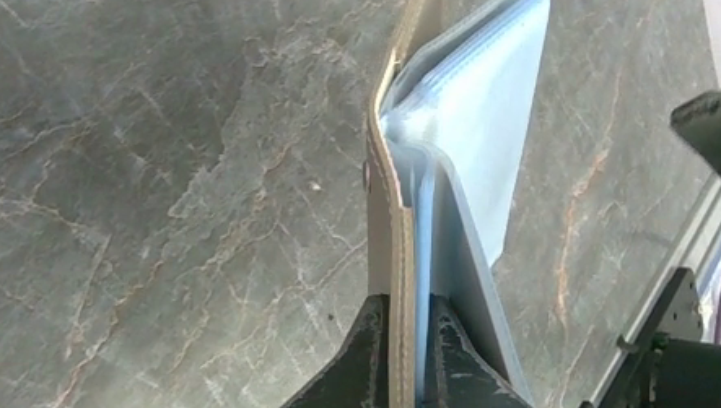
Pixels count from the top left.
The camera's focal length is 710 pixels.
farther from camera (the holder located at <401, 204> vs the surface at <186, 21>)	The surface at <186, 21>.
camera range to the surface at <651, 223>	19.7 in.
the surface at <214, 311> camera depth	9.3 in.
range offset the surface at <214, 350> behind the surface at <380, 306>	4.2 in.
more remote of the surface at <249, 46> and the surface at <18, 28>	The surface at <249, 46>.
